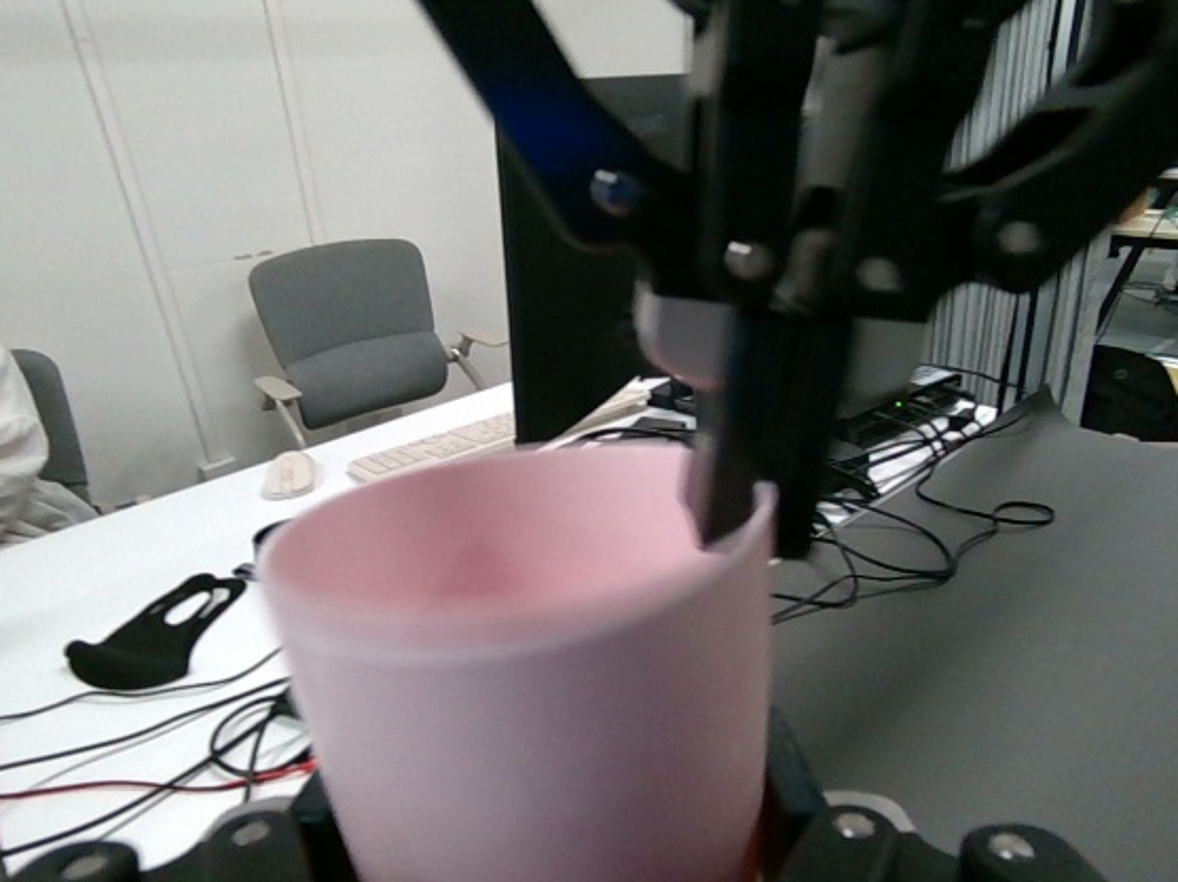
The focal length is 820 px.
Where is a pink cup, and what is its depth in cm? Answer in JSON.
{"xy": [531, 671], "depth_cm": 9.0}
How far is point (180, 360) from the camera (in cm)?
205.0
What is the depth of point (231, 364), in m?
2.134
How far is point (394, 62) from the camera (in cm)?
219.8
